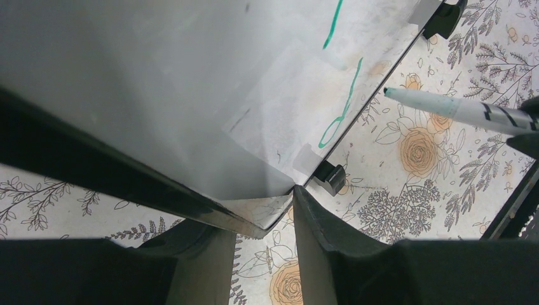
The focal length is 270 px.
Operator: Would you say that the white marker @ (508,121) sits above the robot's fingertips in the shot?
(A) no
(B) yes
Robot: (B)
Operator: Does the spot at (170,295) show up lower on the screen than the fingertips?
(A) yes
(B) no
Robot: (A)
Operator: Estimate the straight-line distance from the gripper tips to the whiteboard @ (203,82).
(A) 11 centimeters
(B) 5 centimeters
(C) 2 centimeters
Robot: (A)
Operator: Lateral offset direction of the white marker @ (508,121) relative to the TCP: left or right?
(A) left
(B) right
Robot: (B)
